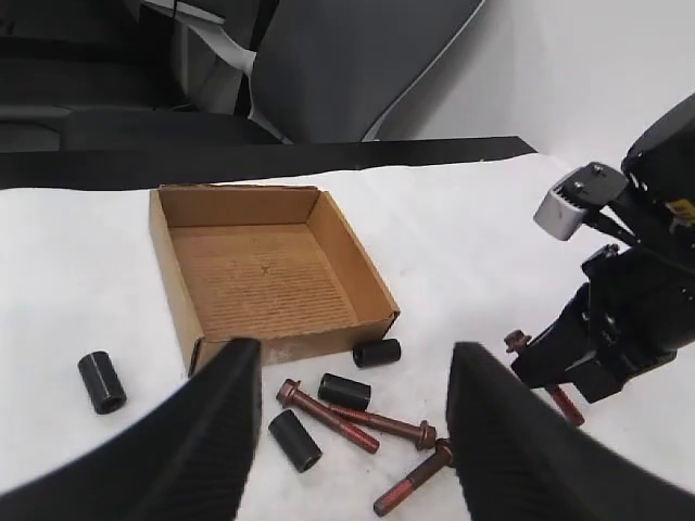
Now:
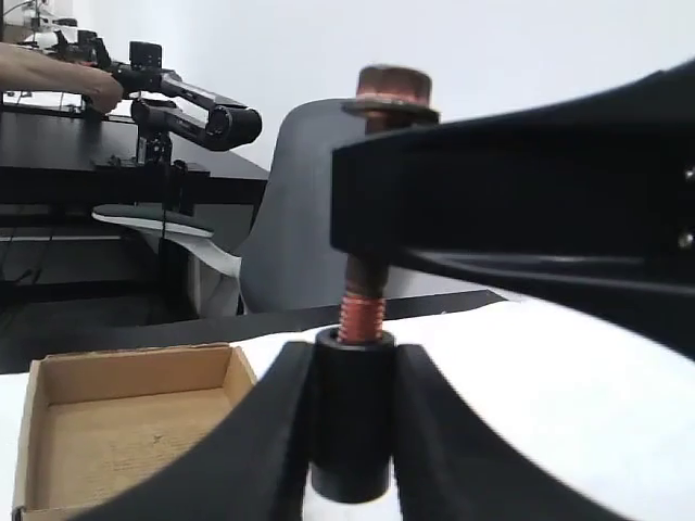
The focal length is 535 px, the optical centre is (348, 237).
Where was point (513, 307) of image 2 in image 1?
[542, 160]
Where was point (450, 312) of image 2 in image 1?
[487, 160]
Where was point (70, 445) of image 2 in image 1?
[193, 270]
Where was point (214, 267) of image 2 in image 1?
[221, 56]
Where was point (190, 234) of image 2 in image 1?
[202, 19]
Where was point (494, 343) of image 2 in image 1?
[527, 198]
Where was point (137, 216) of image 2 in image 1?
out of view
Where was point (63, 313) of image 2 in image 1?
[43, 74]
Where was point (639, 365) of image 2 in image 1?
hidden
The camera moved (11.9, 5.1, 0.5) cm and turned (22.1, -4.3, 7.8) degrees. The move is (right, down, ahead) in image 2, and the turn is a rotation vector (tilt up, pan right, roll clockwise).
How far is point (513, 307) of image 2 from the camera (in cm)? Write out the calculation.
Match in image 1: (542, 160)
Lens distortion: small
Corrected for the turn = (542, 160) rotated by (-22.1, 4.3, -7.8) degrees = (593, 340)
Disparity in x = 593 - 513 = 80 px
Pixels from centre = 593 - 348 = 245 px
Depth = (focal length × move right - pixels from centre × move ahead) / disparity = (535 × 11.9 - 245 × 0.5) / 80 = (6366.5 - 122.5) / 80 = 6244 / 80 = 78.0 cm
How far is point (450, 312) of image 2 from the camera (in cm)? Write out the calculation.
Match in image 1: (487, 160)
Lens distortion: small
Corrected for the turn = (487, 160) rotated by (-22.1, 4.3, -7.8) degrees = (535, 347)
Disparity in x = 535 - 450 = 85 px
Pixels from centre = 535 - 348 = 187 px
Depth = (focal length × move right - pixels from centre × move ahead) / disparity = (535 × 11.9 - 187 × 0.5) / 85 = (6366.5 - 93.5) / 85 = 6273 / 85 = 73.8 cm
